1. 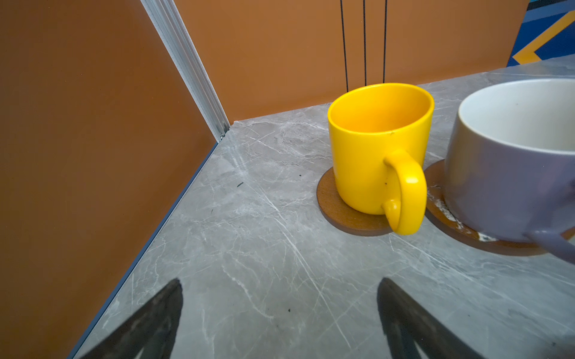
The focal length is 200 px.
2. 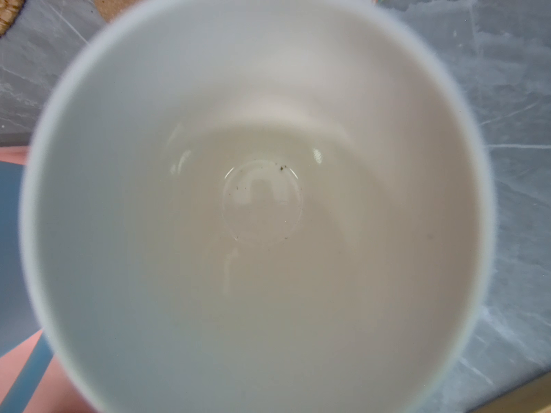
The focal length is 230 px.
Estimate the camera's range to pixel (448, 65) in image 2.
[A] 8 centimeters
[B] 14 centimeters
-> B
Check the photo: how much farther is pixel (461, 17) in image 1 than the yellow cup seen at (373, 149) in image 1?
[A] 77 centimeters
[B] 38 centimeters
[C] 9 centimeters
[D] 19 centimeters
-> D
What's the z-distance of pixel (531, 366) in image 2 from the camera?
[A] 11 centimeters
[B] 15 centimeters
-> B
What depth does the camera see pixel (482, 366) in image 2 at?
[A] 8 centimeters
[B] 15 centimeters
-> B
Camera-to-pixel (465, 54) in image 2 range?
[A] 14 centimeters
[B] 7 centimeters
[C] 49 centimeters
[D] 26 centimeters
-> A
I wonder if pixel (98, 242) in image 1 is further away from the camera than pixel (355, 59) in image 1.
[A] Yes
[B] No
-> B
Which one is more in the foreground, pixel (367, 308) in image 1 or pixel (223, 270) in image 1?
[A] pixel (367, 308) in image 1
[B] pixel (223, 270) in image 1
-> A
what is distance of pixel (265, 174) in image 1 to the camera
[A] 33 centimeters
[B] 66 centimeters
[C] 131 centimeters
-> A
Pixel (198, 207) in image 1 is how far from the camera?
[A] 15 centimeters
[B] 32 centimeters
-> B
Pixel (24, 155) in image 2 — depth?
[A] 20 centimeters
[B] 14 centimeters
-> B
